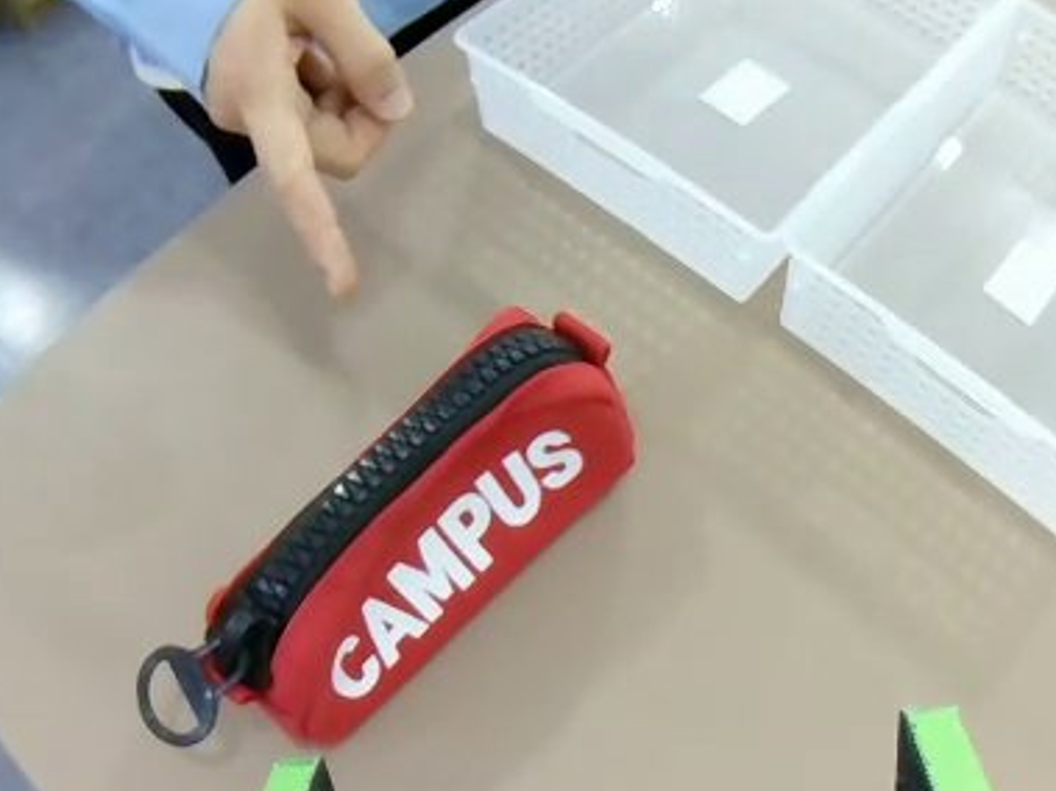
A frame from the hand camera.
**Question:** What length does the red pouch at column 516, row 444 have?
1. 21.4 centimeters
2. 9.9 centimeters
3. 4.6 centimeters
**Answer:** 1

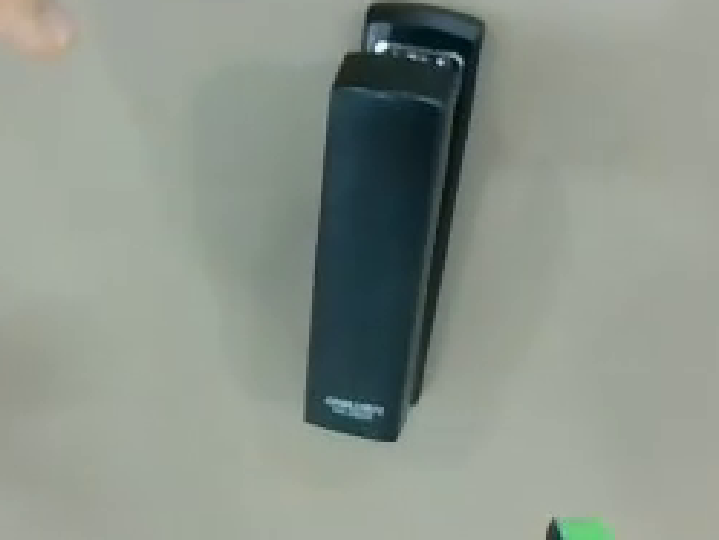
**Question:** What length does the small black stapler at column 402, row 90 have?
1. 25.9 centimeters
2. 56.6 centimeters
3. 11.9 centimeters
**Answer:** 3

